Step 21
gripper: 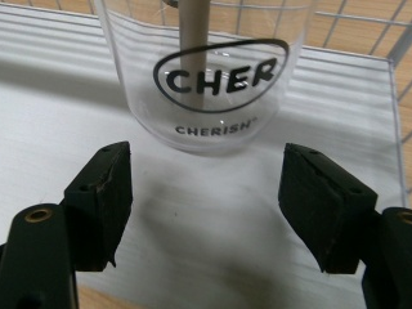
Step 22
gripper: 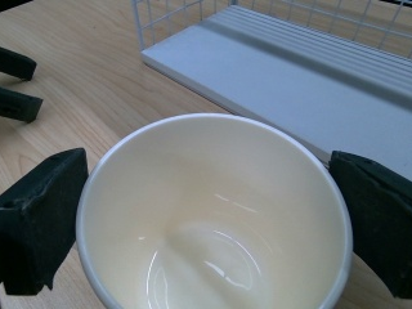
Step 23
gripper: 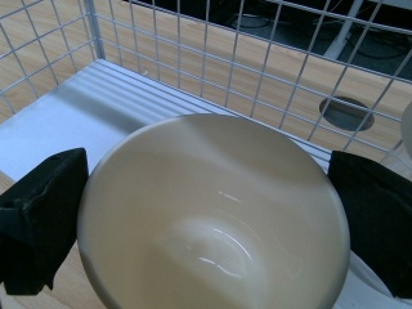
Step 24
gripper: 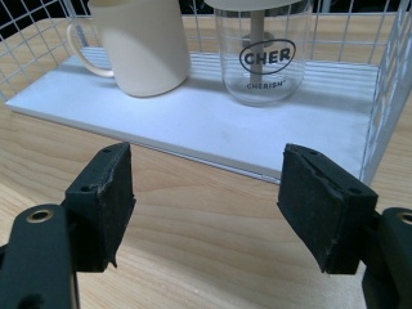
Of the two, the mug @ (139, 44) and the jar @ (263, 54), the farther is the mug.
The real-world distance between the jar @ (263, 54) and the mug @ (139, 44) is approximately 11 centimeters.
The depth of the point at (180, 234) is 19 centimeters.
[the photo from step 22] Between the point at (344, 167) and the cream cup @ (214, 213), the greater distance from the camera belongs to the cream cup @ (214, 213).
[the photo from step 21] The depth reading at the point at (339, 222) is 7 centimeters.
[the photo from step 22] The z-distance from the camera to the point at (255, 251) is 12 centimeters.
